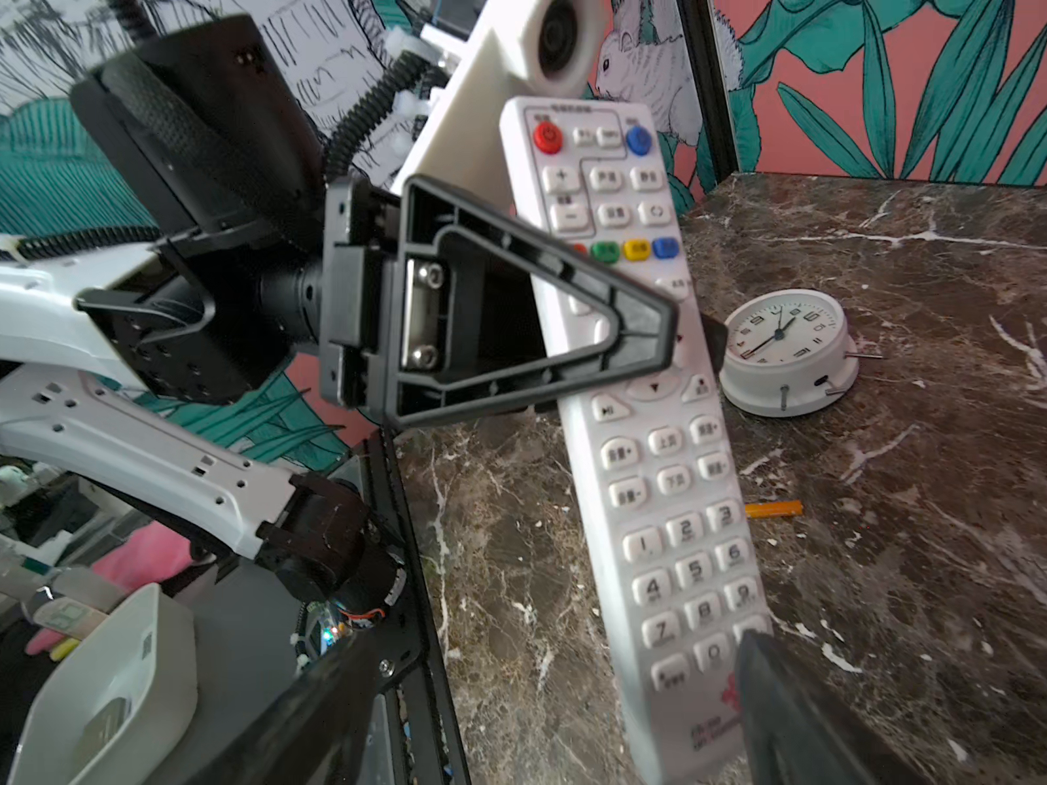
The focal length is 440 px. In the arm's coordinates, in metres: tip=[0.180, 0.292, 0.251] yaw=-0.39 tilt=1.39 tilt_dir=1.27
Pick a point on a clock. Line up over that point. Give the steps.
Clock: at (790, 369)
Going straight down, the gripper lands: below the picture
Offset right in the picture: about 0.136 m
Offset up in the picture: about 0.256 m
Picture right, in the arm's axes = (cos(yaw), sin(yaw)) = (cos(-0.39), sin(-0.39)) = (0.925, -0.380)
Picture up, in the arm's axes = (-sin(yaw), cos(yaw)) = (0.380, 0.925)
Move = offset right * picture right + offset up * picture up = 0.136 * (0.925, -0.380) + 0.256 * (0.380, 0.925) = (0.223, 0.185) m
Target = tip + move = (0.180, 0.292) + (0.223, 0.185) = (0.403, 0.477) m
Length of the move = sqrt(0.223^2 + 0.185^2) = 0.290 m
Lined up to begin with (within 0.02 m)? 0.290 >= 0.02, so no
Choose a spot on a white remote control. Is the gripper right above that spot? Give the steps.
White remote control: at (646, 439)
Going straight down, the gripper lands: below the picture
Offset right in the picture: about 0.033 m
Offset up in the picture: about 0.035 m
Picture right, in the arm's axes = (cos(yaw), sin(yaw)) = (cos(-0.39), sin(-0.39)) = (0.925, -0.380)
Picture up, in the arm's axes = (-sin(yaw), cos(yaw)) = (0.380, 0.925)
Move = offset right * picture right + offset up * picture up = 0.033 * (0.925, -0.380) + 0.035 * (0.380, 0.925) = (0.044, 0.020) m
Target = tip + move = (0.180, 0.292) + (0.044, 0.020) = (0.224, 0.312) m
Length of the move = sqrt(0.044^2 + 0.020^2) = 0.048 m
Lined up (within 0.02 m)? 0.048 >= 0.02, so no
